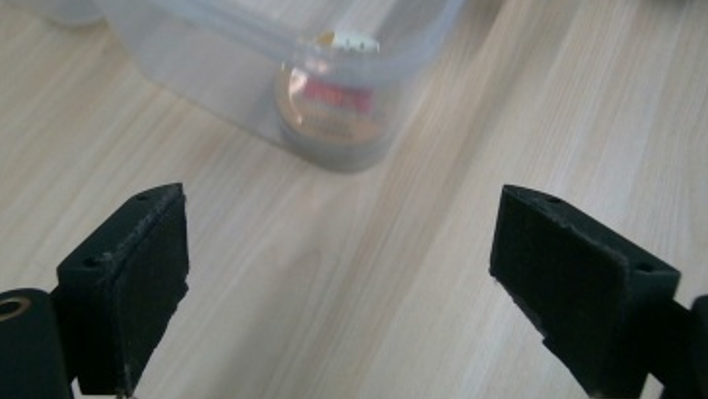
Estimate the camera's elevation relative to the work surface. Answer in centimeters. Approx. 21.5 centimetres.
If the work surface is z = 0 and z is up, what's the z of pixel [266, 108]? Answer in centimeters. Approx. 1.8 centimetres.
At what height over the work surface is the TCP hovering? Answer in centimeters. Approx. 10.8 centimetres.
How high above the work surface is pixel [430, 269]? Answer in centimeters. Approx. 0.0 centimetres.
